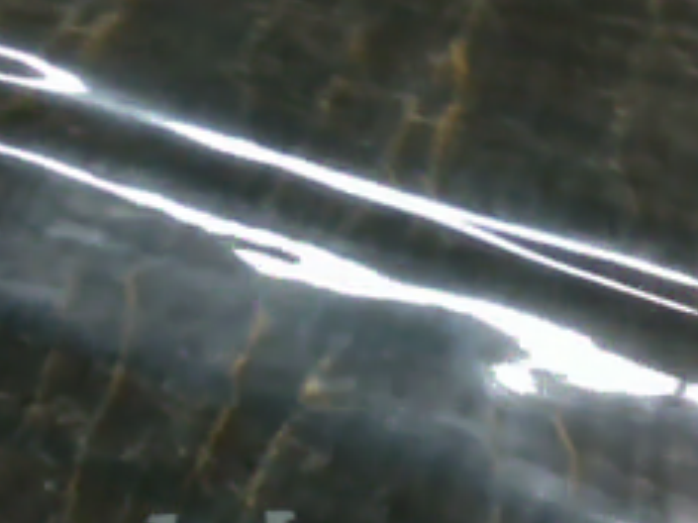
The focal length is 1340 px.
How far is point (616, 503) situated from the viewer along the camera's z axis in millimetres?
409

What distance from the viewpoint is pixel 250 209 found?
47.8 centimetres

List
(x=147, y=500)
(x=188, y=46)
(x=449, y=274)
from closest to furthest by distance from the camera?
(x=147, y=500), (x=449, y=274), (x=188, y=46)

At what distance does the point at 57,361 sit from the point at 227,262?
68 mm

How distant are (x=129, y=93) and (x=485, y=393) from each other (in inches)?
7.33

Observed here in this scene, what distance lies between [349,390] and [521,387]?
0.054 metres

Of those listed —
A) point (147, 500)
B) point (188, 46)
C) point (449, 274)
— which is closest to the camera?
point (147, 500)

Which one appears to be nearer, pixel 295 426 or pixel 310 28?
pixel 295 426

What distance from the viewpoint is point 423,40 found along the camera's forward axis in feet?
1.783

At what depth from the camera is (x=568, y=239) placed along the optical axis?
0.476 m

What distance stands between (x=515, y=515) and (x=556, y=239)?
112 mm

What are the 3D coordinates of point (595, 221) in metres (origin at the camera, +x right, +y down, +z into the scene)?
(0.087, -0.014, 0.482)

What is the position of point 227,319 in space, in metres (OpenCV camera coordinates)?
(-0.040, 0.019, 0.446)

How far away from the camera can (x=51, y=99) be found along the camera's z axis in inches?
20.15

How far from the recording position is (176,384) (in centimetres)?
42.8

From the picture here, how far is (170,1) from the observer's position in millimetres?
554

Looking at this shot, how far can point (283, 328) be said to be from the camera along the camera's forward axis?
44.5 centimetres

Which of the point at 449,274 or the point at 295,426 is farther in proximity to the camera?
the point at 449,274

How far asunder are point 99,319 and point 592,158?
191 mm

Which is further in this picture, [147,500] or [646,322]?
[646,322]

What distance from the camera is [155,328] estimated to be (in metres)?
0.442

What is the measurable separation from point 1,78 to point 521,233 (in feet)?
0.692

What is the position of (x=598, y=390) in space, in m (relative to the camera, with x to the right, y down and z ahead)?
(0.078, 0.040, 0.435)
